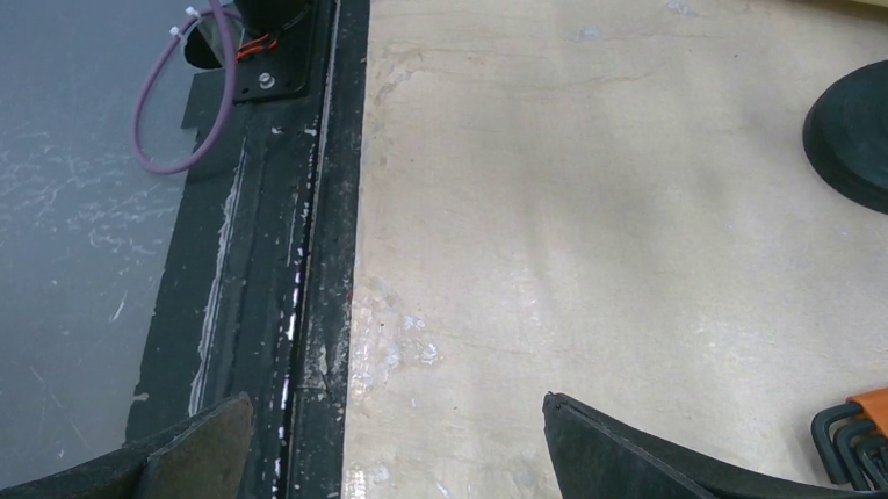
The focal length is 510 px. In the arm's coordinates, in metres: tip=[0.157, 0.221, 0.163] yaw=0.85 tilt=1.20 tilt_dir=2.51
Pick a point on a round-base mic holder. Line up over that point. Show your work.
Round-base mic holder: at (845, 130)
Spot straight below the gripper: (459, 466)
Error right in the image ≈ 0.244 m
Error up in the image ≈ 0.177 m
Image right, in the arm's axes = (cos(yaw), sin(yaw)) = (cos(0.85), sin(0.85)) = (0.660, 0.751)
Image up, in the arm's axes = (-sin(yaw), cos(yaw)) = (-0.751, 0.660)
Move = error right × image right + error up × image up = 0.244 × (0.660, 0.751) + 0.177 × (-0.751, 0.660) = (0.028, 0.300) m
New position = tip + move = (0.157, 0.221) + (0.028, 0.300) = (0.185, 0.521) m
Length of the move = √(0.028² + 0.300²) = 0.301 m
Lined up before the move (within 0.02 m)? 0.301 ≥ 0.02, so no
